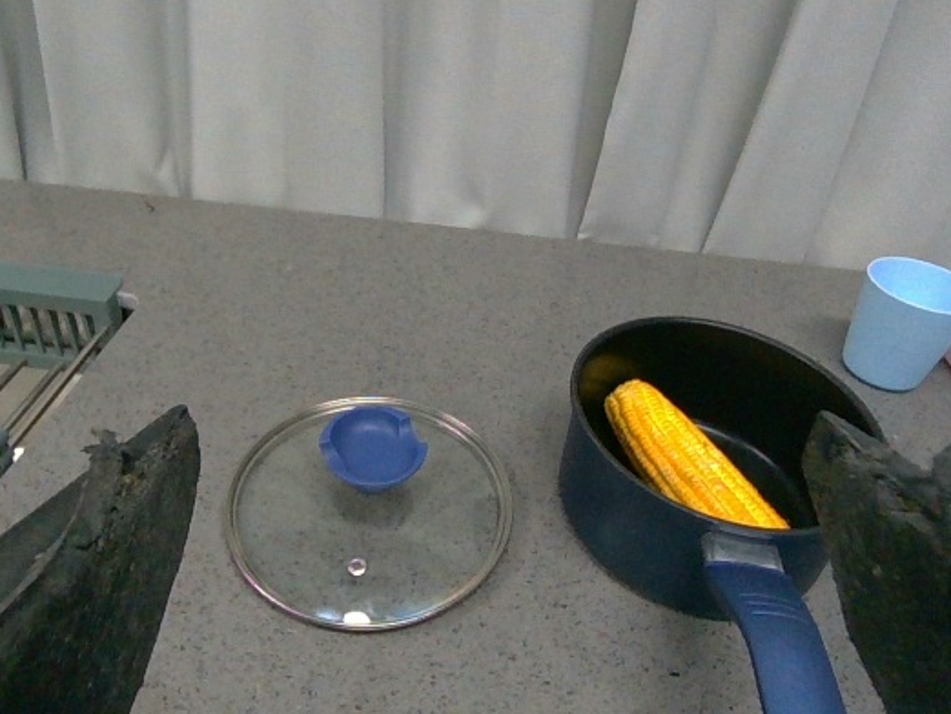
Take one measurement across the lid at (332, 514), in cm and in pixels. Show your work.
True span ≈ 16.8 cm
Edges: (224, 514), (511, 514)
Span in pixels = 511 - 224 = 287 px
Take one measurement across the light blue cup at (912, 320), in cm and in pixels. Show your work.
True span ≈ 10.2 cm
Edges: (890, 389), (931, 265)
Span in pixels = √((931 - 890)² + (389 - 265)²) = 131 px
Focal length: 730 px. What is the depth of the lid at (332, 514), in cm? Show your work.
Distance from the camera = focal length · true span / span in pixels = 730 · 16.8 / 287 = 42.7 cm
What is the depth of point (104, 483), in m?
0.079
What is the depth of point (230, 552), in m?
0.400
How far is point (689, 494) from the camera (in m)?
0.385
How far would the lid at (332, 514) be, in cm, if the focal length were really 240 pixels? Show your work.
Distance from the camera = focal length · true span / span in pixels = 240 · 16.8 / 287 = 14.0 cm
